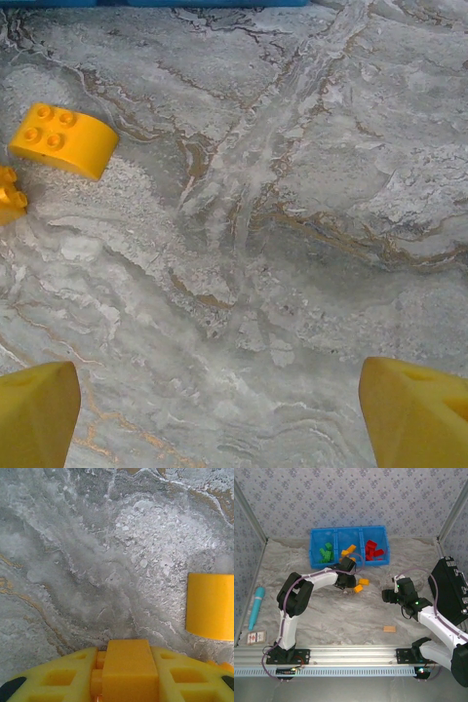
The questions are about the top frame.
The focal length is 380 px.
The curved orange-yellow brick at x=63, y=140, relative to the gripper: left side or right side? left
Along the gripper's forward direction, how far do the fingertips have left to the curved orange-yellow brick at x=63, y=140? 154 mm
